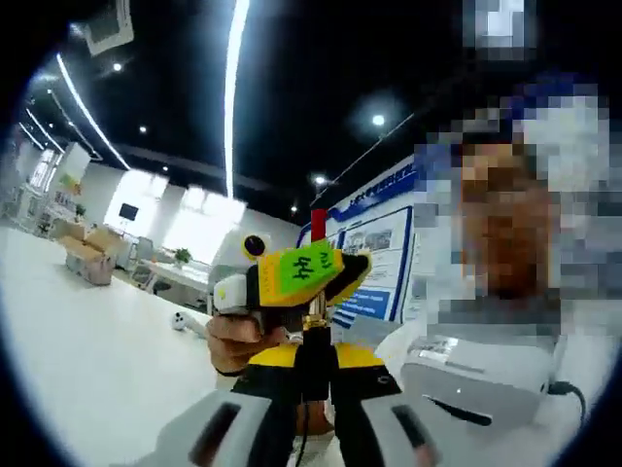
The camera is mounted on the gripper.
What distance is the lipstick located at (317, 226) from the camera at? 110 mm
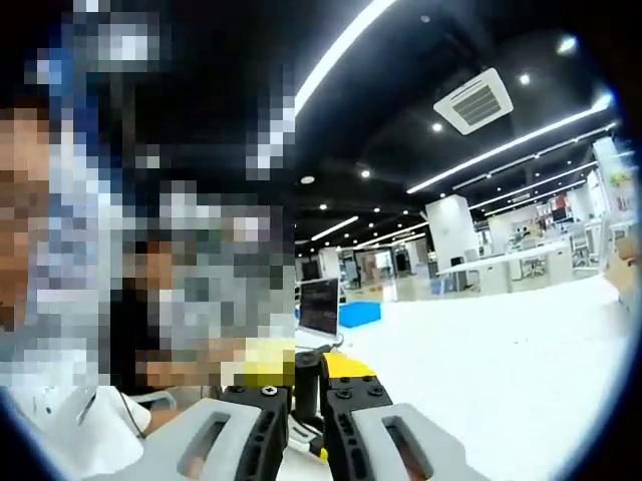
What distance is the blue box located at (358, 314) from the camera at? 1023 mm
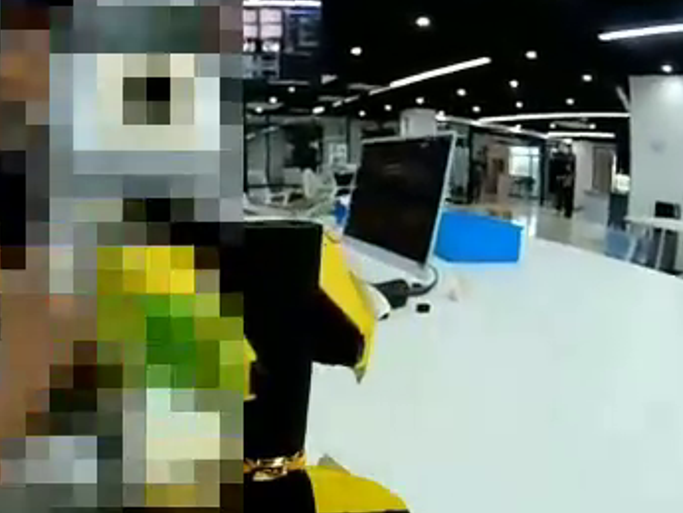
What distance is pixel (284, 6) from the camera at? 1390 mm
